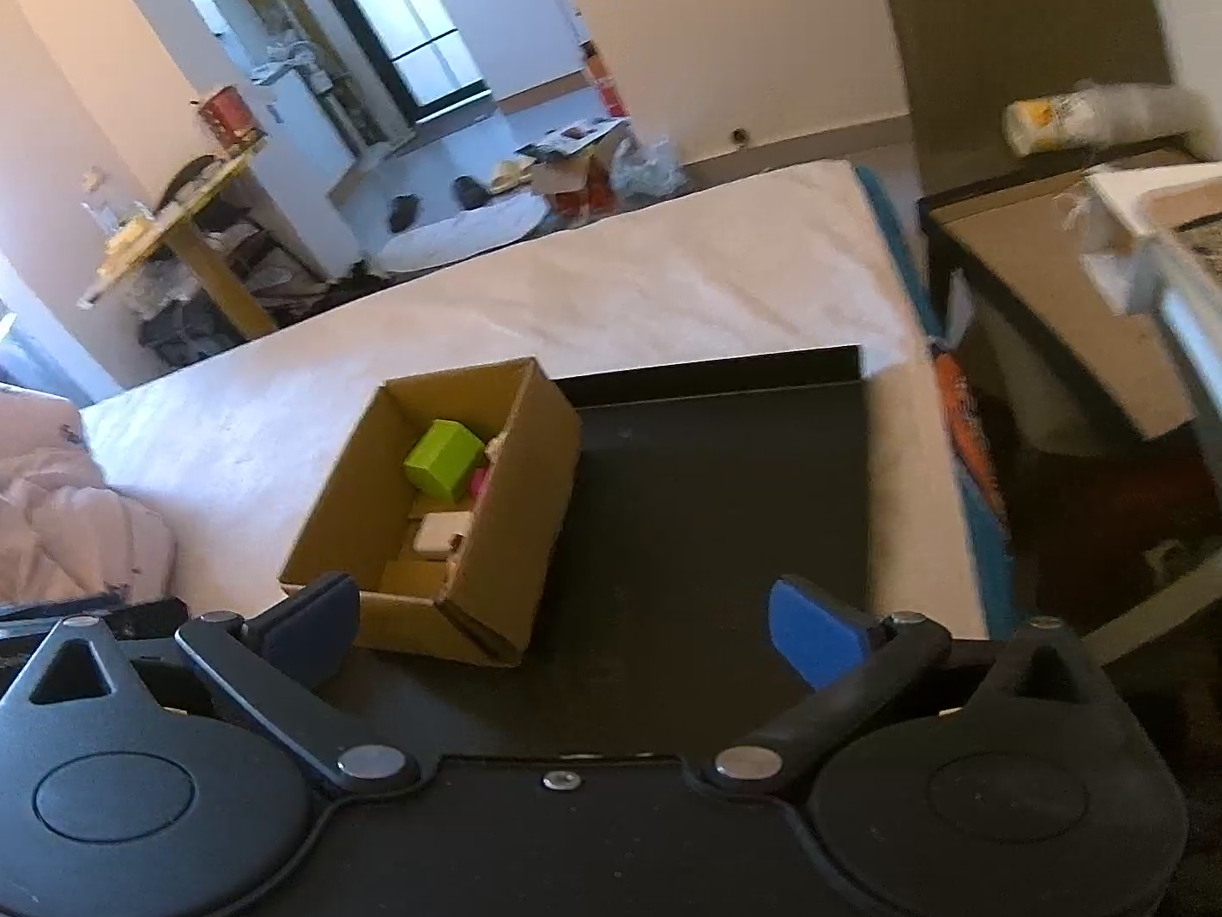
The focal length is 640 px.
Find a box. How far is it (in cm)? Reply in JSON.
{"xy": [493, 545], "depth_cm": 36.7}
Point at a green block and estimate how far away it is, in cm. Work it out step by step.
Pixel: (444, 458)
Endpoints: (423, 495), (468, 428)
Size in the image = sqrt((468 - 423)**2 + (495 - 428)**2) = 81 px
Real size ~ 6.6 cm
Distance from the camera = focal length * real size / size in the image = 640 * 6.6 / 81 = 52.1 cm
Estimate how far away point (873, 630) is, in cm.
8.6
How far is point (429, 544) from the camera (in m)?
0.458
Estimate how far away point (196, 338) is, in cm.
157.1
